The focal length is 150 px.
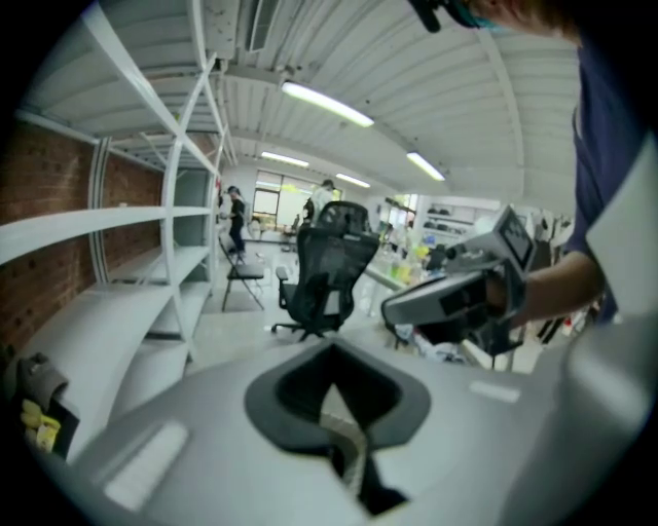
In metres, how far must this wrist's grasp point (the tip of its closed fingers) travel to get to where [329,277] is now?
0.853

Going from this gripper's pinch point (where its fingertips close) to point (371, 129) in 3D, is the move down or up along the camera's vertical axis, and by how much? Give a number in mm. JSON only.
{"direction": "up", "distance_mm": 2181}

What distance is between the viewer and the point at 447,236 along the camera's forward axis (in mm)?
3411

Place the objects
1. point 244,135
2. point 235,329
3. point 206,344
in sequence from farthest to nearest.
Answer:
1. point 244,135
2. point 235,329
3. point 206,344

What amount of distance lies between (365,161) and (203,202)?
3.781 meters

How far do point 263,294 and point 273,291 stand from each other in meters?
0.164

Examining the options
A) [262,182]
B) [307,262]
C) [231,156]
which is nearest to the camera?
[307,262]

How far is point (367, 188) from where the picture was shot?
14.539 feet

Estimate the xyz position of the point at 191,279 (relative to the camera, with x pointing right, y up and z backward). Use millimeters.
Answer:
(-1632, -201, -1450)

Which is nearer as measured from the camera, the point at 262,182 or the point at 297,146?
the point at 297,146

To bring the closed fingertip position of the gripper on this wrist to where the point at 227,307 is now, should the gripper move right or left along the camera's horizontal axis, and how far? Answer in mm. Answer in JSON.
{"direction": "left", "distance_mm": 1137}

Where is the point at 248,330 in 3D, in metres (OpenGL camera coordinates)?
(-0.756, -0.618, -1.252)

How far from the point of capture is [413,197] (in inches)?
170.78

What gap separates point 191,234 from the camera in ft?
4.557

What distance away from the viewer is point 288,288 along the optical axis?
1.244 meters

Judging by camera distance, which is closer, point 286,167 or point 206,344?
point 206,344

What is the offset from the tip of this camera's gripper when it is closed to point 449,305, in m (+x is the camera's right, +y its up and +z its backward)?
(0.102, 0.014, -0.010)

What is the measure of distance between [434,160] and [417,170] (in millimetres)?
689

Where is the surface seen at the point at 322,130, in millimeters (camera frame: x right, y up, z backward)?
(-177, 2652, -2551)

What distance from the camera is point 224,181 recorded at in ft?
10.464

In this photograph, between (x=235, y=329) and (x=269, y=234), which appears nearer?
(x=235, y=329)

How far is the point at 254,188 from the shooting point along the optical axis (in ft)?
14.404

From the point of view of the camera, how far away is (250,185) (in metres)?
4.303

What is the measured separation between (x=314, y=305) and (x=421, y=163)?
3.098 meters

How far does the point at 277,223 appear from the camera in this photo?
193.74 inches

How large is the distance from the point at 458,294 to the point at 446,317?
0.96 inches

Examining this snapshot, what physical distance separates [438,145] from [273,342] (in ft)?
12.491
